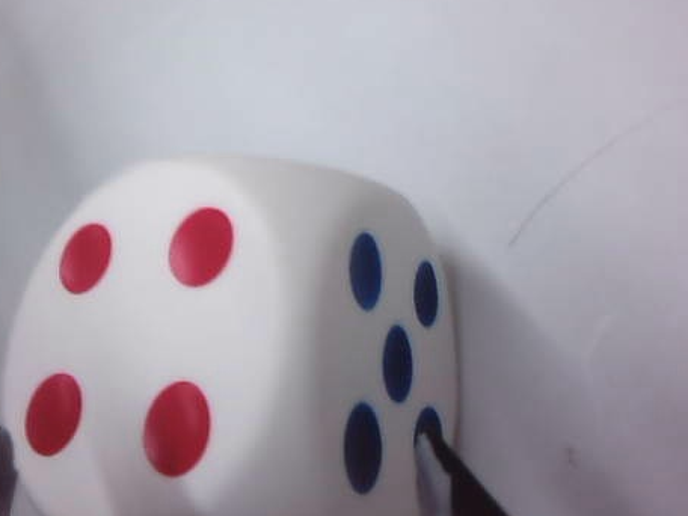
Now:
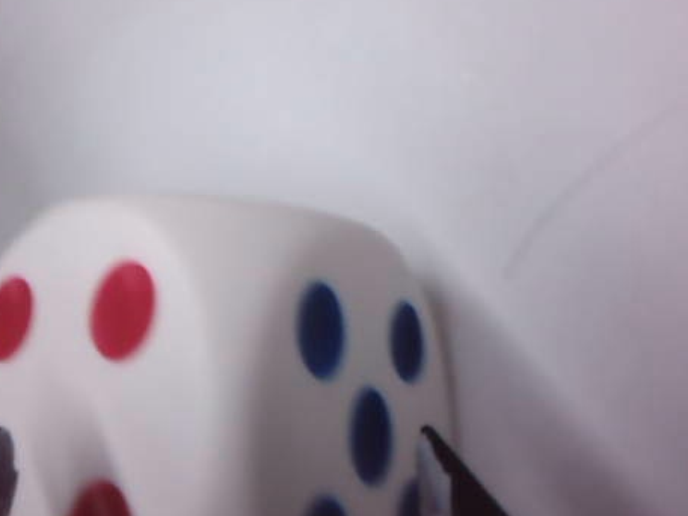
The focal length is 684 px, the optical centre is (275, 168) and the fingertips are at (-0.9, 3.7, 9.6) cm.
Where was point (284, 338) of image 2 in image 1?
[340, 273]
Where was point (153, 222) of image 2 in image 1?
[229, 176]
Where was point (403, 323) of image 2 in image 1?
[424, 277]
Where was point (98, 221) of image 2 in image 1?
[176, 175]
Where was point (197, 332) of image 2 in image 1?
[271, 263]
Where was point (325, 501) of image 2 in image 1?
[364, 409]
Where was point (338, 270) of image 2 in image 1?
[380, 226]
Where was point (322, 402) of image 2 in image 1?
[365, 329]
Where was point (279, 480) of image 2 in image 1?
[333, 384]
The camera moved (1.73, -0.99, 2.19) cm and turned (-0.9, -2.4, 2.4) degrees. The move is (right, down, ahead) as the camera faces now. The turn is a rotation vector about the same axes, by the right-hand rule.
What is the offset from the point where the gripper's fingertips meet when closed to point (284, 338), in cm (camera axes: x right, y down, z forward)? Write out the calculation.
In image 1: (340, 273)
Lens distortion: small
Corrected for the turn = (340, 273) rotated by (0.9, 2.4, -2.4) degrees = (373, 259)
Shift in x = 373 - 284 = 89 px
Pixels from centre = 373 - 275 = 98 px
Depth = (focal length * move right - pixels from centre * move ahead) / shift = (684 * 1.73 - 98 * 2.19) / 89 = (1183.32 - 214.62) / 89 = 968.7 / 89 = 10.9 cm
Right of the camera = (x - centre x) * depth / focal length = (284 - 275) * 10.9 / 684 = 0.1 cm
Down from the camera = (y - centre y) * depth / focal length = (338 - 168) * 10.9 / 684 = 2.7 cm
Offset = (right, down, depth) - fingertips = (0.1, 2.7, 10.9) - (-0.9, 3.7, 9.6) = (1.0, -1.0, 1.3) cm
If I closed now, would that point be between the fingertips? no
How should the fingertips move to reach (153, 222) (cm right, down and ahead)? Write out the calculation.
In image 1: (229, 176)
Lens distortion: small
Corrected for the turn = (229, 176) rotated by (0.9, 2.4, -2.4) degrees = (258, 167)
Shift in x = 258 - 153 = 105 px
Pixels from centre = 258 - 275 = -17 px
Depth = (focal length * move right - pixels from centre * move ahead) / shift = (684 * 1.73 - (-17) * 2.19) / 105 = (1183.32 - (-37.23)) / 105 = 1220.55 / 105 = 11.6 cm
Right of the camera = (x - centre x) * depth / focal length = (153 - 275) * 11.6 / 684 = -2.1 cm
Down from the camera = (y - centre y) * depth / focal length = (222 - 168) * 11.6 / 684 = 0.9 cm
Offset = (right, down, depth) - fingertips = (-2.1, 0.9, 11.6) - (-0.9, 3.7, 9.6) = (-1.2, -2.8, 2.0) cm
If I closed now, would that point be between the fingertips? no
